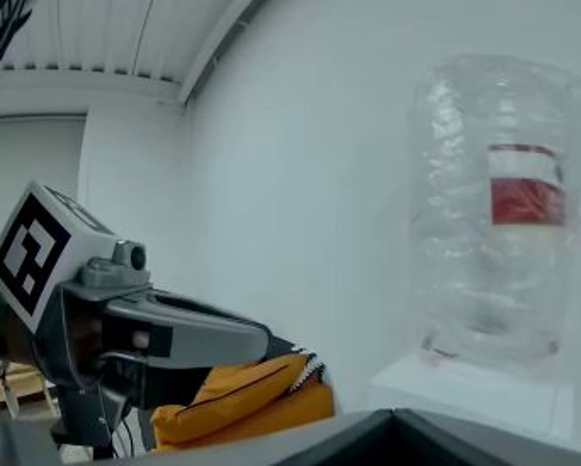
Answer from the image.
| range to the surface at x=338, y=298 | 83.2 centimeters. |
| range the surface at x=372, y=284 to the bottle @ x=503, y=240 | 50.6 centimeters. |
| the surface at x=486, y=369 distance from the surface at x=575, y=407 | 31.5 centimeters. |
